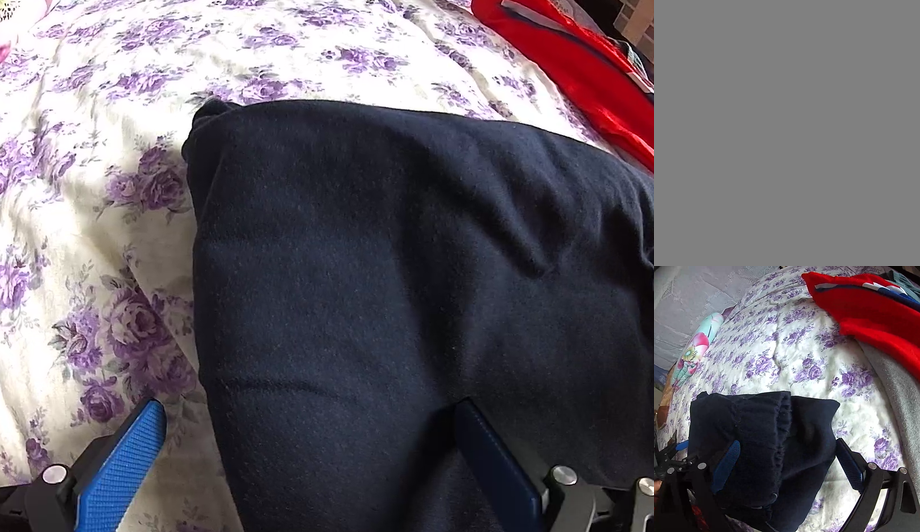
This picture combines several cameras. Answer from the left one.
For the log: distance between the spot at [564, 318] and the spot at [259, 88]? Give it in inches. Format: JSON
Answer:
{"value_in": 8.0}
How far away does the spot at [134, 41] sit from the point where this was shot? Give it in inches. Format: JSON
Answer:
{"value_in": 8.8}
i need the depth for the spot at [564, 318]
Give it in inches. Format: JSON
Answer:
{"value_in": 4.1}
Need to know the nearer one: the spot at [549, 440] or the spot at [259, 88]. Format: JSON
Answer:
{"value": "spot at [549, 440]"}
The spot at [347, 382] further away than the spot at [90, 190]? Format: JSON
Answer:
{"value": false}
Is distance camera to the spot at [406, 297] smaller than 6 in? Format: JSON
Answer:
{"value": true}
